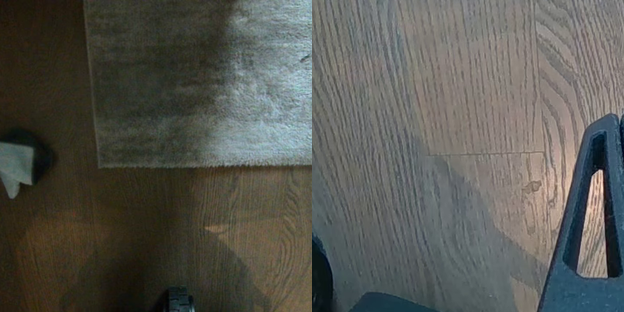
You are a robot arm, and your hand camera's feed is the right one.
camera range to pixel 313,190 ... 55.2cm
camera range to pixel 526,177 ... 48.5cm
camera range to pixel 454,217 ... 52.7cm
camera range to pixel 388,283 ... 58.7cm
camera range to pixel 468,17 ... 43.2cm
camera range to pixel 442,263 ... 55.7cm
